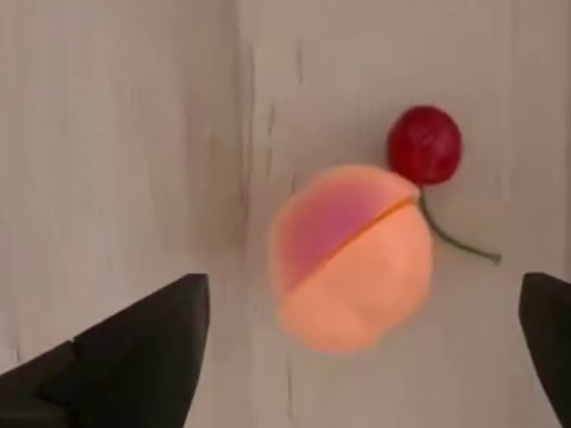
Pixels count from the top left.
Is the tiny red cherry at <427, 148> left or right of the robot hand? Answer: right
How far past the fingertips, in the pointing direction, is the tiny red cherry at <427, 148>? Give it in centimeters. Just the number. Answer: 6.6
